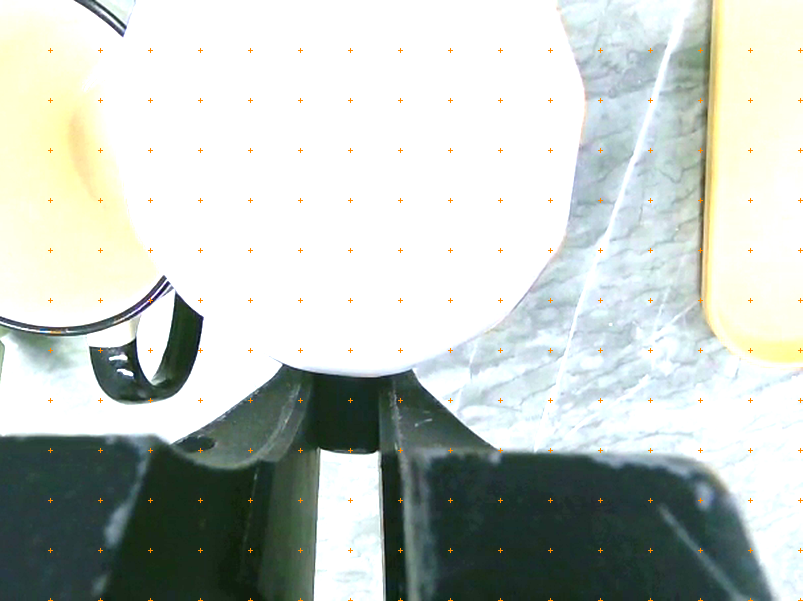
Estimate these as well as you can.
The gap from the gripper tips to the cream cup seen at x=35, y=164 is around 12.8 cm.
